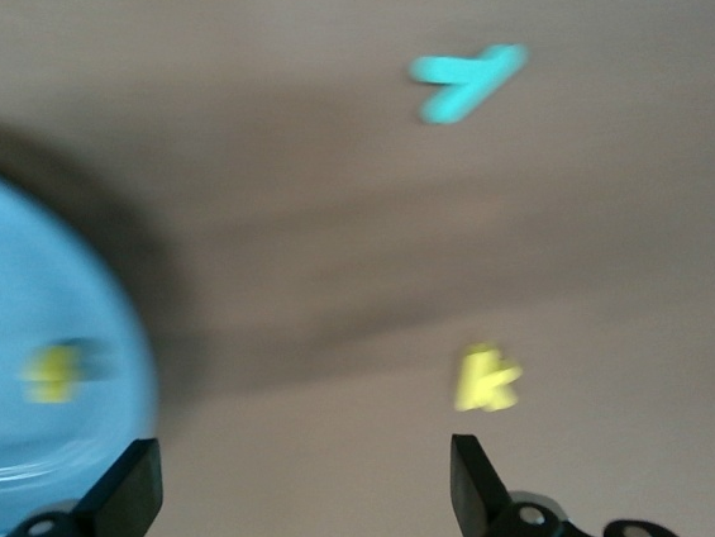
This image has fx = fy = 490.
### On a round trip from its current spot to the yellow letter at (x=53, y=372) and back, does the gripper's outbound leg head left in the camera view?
yes

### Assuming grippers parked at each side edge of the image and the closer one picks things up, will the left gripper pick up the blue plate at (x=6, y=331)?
yes

